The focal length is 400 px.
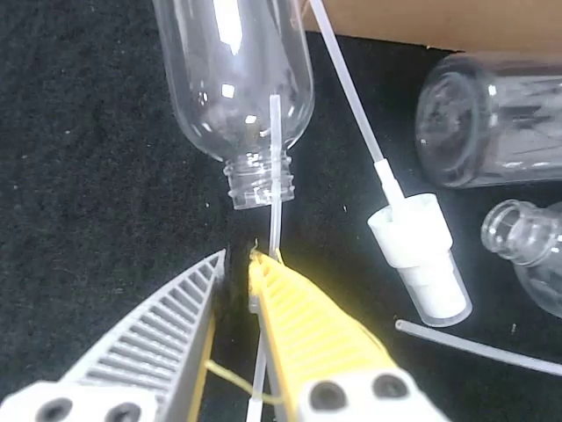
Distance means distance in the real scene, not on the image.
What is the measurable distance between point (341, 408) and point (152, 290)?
0.284 ft

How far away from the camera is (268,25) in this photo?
0.116m

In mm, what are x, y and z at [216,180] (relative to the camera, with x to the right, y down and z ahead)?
(-21, -10, 146)

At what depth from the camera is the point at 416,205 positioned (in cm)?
13.4

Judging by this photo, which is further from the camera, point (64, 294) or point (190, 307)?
point (64, 294)

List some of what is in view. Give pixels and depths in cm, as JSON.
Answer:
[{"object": "thin dip tube", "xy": [274, 158], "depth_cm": 11.5}]

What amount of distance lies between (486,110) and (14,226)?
15.6 centimetres

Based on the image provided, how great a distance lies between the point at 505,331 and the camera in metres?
0.151

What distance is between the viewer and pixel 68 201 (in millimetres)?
141

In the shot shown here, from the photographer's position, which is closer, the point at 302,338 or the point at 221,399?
the point at 302,338

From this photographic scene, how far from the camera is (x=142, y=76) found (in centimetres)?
14.9

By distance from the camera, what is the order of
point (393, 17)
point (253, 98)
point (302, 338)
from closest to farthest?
point (302, 338) < point (253, 98) < point (393, 17)

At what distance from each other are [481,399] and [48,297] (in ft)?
0.521

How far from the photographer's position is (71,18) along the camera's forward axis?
0.489 ft

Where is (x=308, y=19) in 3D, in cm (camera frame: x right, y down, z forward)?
(1.3, -6.9, 14.8)

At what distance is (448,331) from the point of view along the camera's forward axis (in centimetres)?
14.9

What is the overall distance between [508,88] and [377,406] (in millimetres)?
99

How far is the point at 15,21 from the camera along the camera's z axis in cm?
14.7
